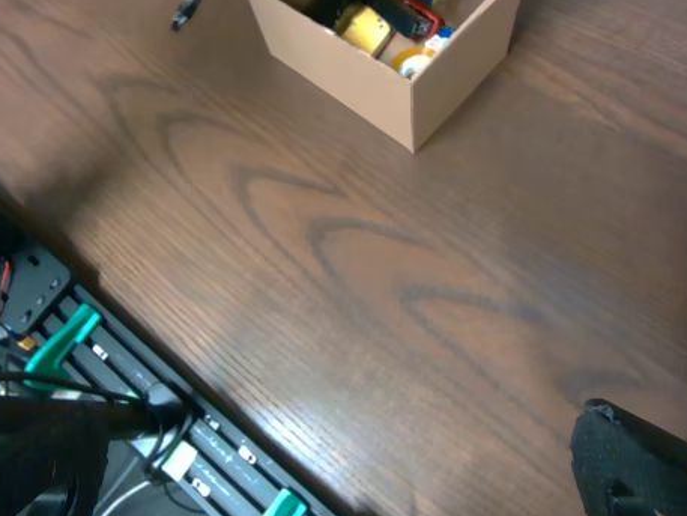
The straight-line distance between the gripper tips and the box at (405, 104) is 334 millimeters.
